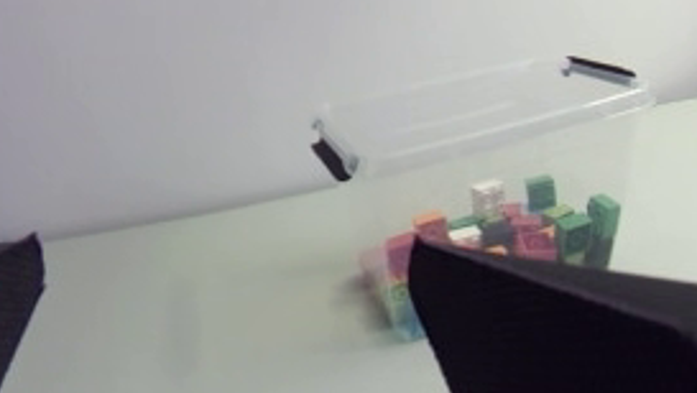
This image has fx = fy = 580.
Query: Which is closer to where the photo was taken from, the spot at <3, 266> or the container near <465, 111>?
a) the spot at <3, 266>
b) the container near <465, 111>
Result: a
Query: Of the spot at <593, 164> and the spot at <241, 139>, which sits deeper in the scene?
a) the spot at <593, 164>
b) the spot at <241, 139>
Result: b
Query: What is the depth value of the spot at <379, 284>?
a) 54 centimeters
b) 92 centimeters
Result: a
Query: How far does the spot at <435, 284> lie from the point of view of this shot?
a) 10 centimeters
b) 23 centimeters
c) 5 centimeters
Result: a
Query: Compute the depth of the spot at <279, 333> in camera coordinates.
a) 111 centimeters
b) 53 centimeters
c) 25 centimeters
d) 236 centimeters
Result: b
Query: Is the spot at <374, 113> more distant from the camera than 20 centimeters?
a) No
b) Yes
Result: b
